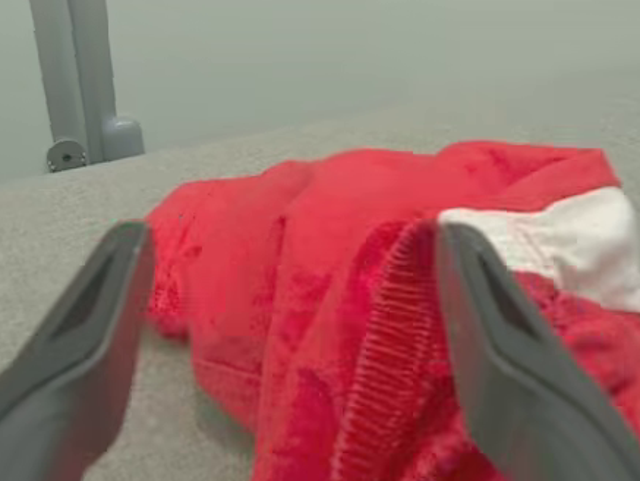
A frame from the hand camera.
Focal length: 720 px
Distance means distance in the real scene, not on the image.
| Euclidean distance the point at (x=224, y=421) to the point at (x=453, y=84) | 75.9 cm |
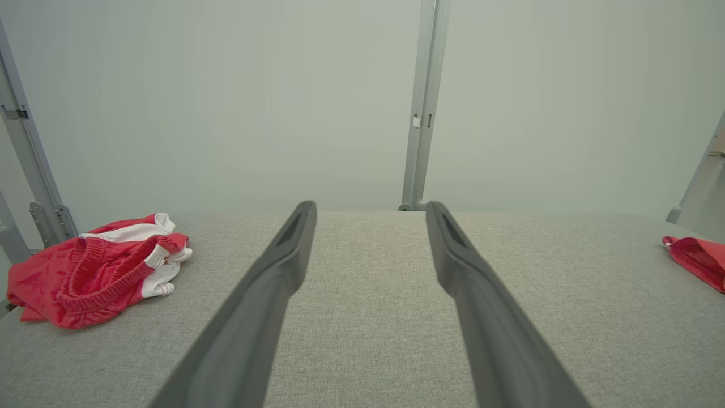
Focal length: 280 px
| Euclidean distance the point at (x=68, y=151) to the point at (x=122, y=94) | 24.3 cm |
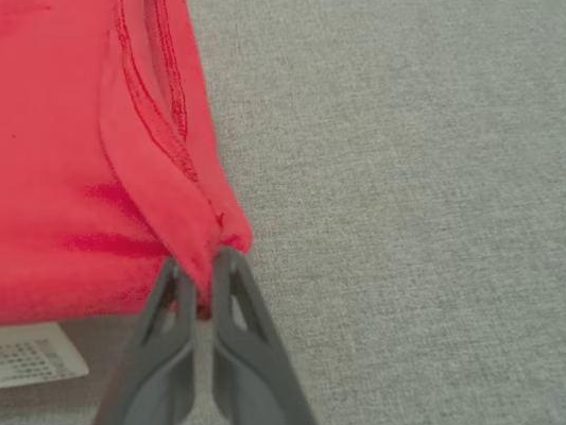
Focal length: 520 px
| Euclidean distance the point at (x=543, y=219) to the point at (x=453, y=191) | 3.0 cm |
